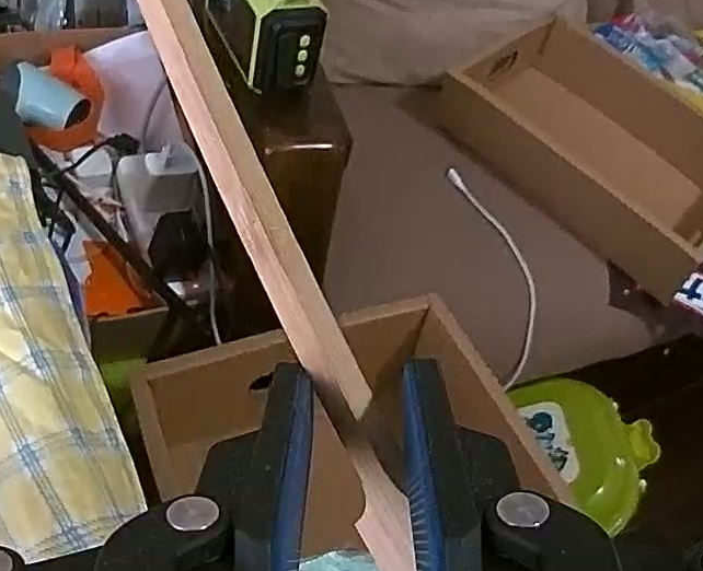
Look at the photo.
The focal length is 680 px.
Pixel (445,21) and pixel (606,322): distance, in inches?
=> ~17.7 in
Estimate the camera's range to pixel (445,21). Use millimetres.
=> It's 845 mm away.
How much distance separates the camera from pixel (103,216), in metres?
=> Depth: 0.673 m.
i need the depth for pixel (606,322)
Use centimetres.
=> The depth is 70.9 cm.
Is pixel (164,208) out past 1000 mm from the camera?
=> nope
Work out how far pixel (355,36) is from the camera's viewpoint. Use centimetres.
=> 82.4 cm or so.
